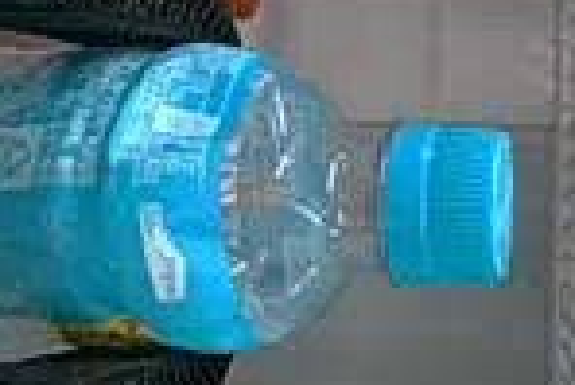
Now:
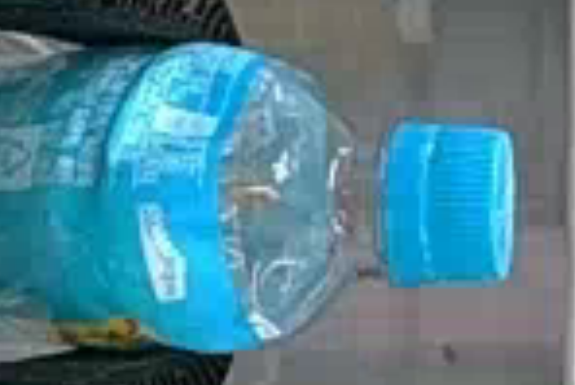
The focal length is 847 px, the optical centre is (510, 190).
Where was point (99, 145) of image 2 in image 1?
moved
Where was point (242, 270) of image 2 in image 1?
moved
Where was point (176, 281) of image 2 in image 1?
moved
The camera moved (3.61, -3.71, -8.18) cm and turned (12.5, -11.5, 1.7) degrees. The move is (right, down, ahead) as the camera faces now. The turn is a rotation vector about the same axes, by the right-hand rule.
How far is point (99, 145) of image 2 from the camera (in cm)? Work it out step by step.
In image 1: it moved, so can't triangulate
Estimated depth ≈ 14.8 cm
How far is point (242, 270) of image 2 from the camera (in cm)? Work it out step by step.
In image 1: it moved, so can't triangulate
Estimated depth ≈ 15.5 cm
